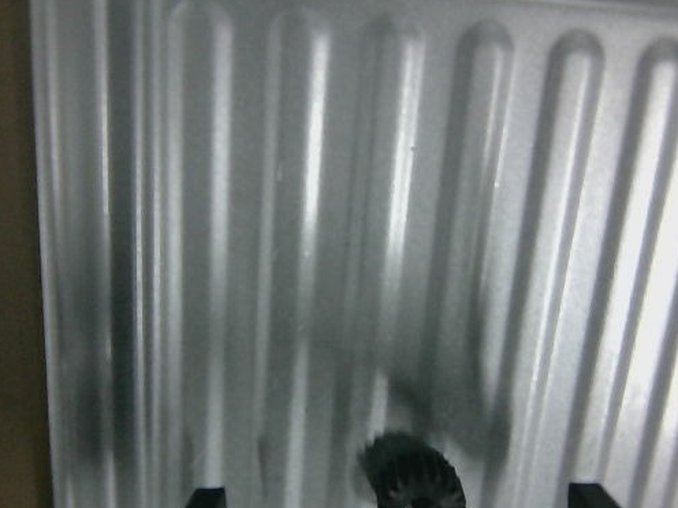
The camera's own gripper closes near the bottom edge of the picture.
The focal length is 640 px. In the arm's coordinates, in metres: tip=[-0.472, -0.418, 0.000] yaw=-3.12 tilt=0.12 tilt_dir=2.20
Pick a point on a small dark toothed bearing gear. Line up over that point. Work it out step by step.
Small dark toothed bearing gear: pixel (418, 489)
Where the gripper would land: (394, 505)
Offset right in the image ≈ 0.006 m
Offset up in the image ≈ 0.008 m
Image right, in the arm's axes = (cos(yaw), sin(yaw)) = (cos(-3.12), sin(-3.12)) = (-1.000, -0.022)
Image up, in the arm's axes = (-sin(yaw), cos(yaw)) = (0.022, -1.000)
Move = offset right * image right + offset up * image up = 0.006 * (-1.000, -0.022) + 0.008 * (0.022, -1.000) = (-0.006, -0.008) m
Target = tip + move = (-0.472, -0.418) + (-0.006, -0.008) = (-0.478, -0.426) m
Distance to move = sqrt((-0.006)^2 + (-0.008)^2) = 0.010 m
Lined up before the move (within 0.02 m)? 0.010 < 0.02, so yes
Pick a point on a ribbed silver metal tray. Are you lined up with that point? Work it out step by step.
Ribbed silver metal tray: pixel (458, 205)
Where the gripper would land: (394, 505)
Offset right in the image ≈ 0.017 m
Offset up in the image ≈ 0.076 m
Image right, in the arm's axes = (cos(yaw), sin(yaw)) = (cos(-3.12), sin(-3.12)) = (-1.000, -0.022)
Image up, in the arm's axes = (-sin(yaw), cos(yaw)) = (0.022, -1.000)
Move = offset right * image right + offset up * image up = 0.017 * (-1.000, -0.022) + 0.076 * (0.022, -1.000) = (-0.015, -0.076) m
Target = tip + move = (-0.472, -0.418) + (-0.015, -0.076) = (-0.487, -0.494) m
Distance to move = sqrt((-0.015)^2 + (-0.076)^2) = 0.077 m
Lined up (within 0.02 m)? 0.077 >= 0.02, so no
